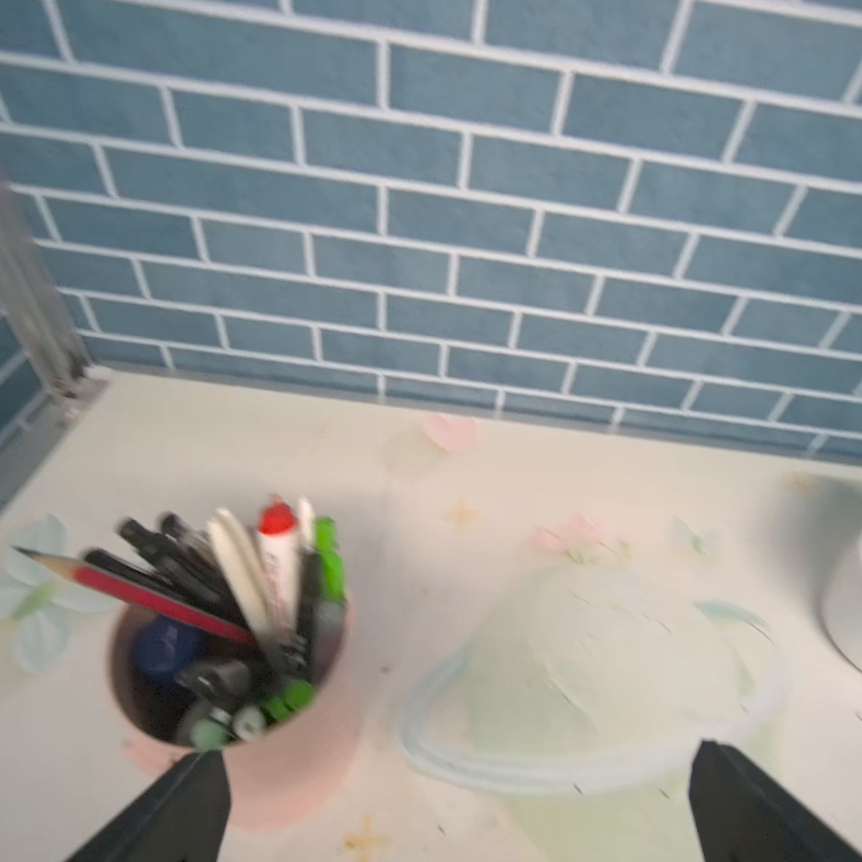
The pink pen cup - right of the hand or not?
no
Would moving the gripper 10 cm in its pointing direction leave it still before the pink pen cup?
no
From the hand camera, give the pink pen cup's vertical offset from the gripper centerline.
down 10.5 cm
